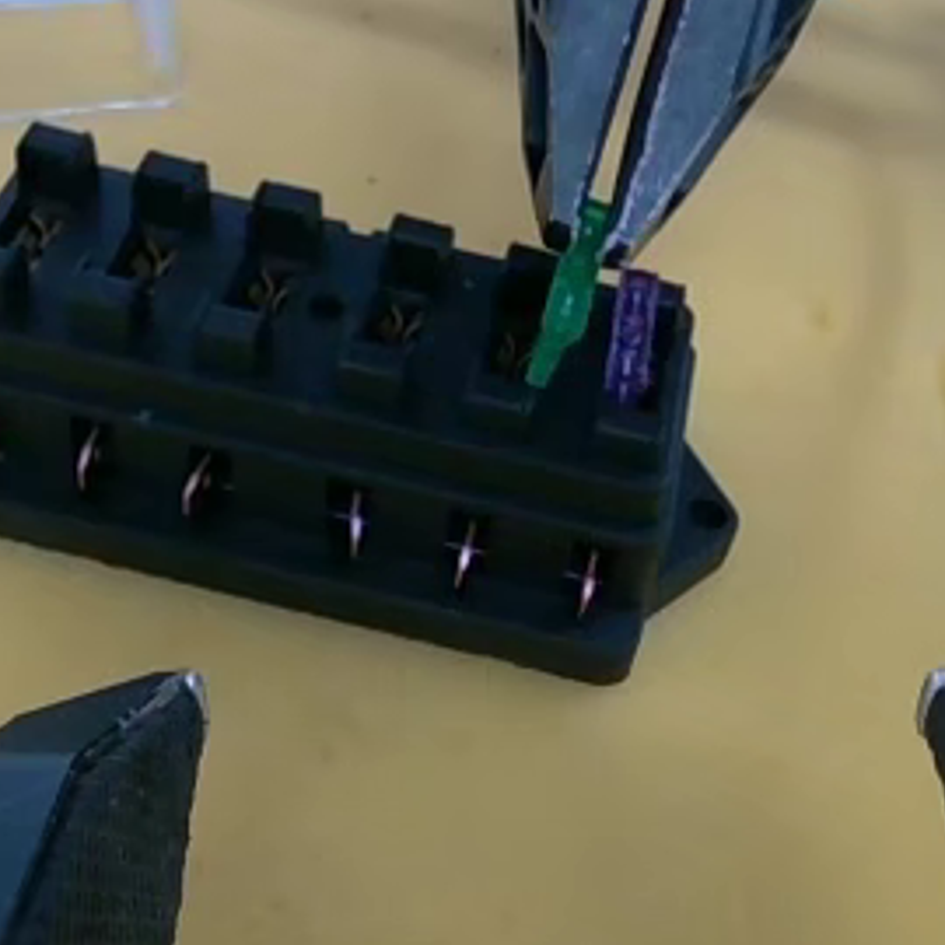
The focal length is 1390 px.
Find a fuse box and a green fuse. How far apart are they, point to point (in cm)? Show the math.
Fuse box: at (313, 414), depth: about 16.1 cm
Green fuse: at (554, 334), depth: about 16.0 cm
Difference across the image: about 2.9 cm
Depth difference = 16.1 - 16.0 = 0.1 cm
Distance = sqrt(difference across the image^2 + depth difference^2) = sqrt(2.9^2 + 0.1^2) = 2.9 cm
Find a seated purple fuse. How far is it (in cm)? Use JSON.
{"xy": [635, 334], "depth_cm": 16.0}
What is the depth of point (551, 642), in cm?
17.0
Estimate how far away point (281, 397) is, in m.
0.16
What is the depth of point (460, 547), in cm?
16.8
